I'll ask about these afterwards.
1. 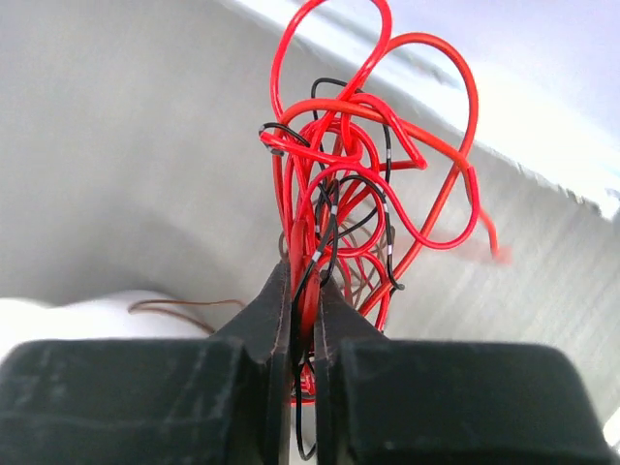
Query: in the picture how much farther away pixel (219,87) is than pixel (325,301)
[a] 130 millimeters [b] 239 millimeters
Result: [b] 239 millimeters
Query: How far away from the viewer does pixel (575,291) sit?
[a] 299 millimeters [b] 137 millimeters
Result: [a] 299 millimeters
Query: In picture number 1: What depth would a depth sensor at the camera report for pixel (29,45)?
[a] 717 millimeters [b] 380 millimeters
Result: [b] 380 millimeters
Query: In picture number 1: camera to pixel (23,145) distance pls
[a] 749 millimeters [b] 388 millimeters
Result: [b] 388 millimeters
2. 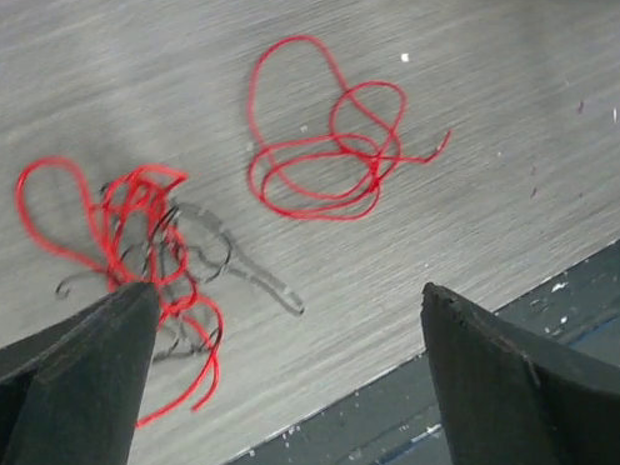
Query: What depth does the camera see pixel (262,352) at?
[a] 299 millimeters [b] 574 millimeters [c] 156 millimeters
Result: [a] 299 millimeters
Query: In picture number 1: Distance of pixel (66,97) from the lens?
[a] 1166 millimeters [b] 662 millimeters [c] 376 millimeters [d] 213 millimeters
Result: [c] 376 millimeters
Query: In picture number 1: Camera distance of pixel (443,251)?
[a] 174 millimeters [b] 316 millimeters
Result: [b] 316 millimeters
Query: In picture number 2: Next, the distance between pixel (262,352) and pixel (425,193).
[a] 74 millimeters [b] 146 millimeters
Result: [b] 146 millimeters
